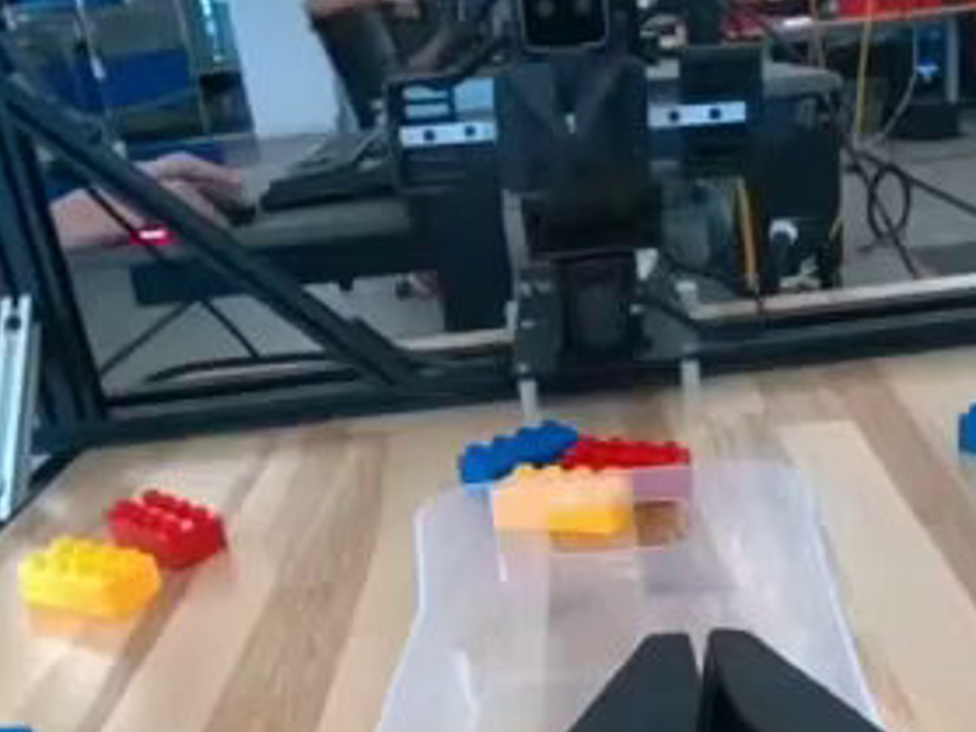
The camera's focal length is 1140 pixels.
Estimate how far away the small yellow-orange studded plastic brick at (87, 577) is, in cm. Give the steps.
Real span: about 6.6 cm
Opposite edges: (27, 565), (157, 591)
Span in pixels = sqrt((157 - 27)^2 + (591 - 565)^2) = 133 px
Distance from the camera = focal length * real span / span in pixels = 1140 * 6.6 / 133 = 56.6 cm
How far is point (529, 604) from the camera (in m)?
0.495
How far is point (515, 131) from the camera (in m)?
0.562
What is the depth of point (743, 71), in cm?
58.1
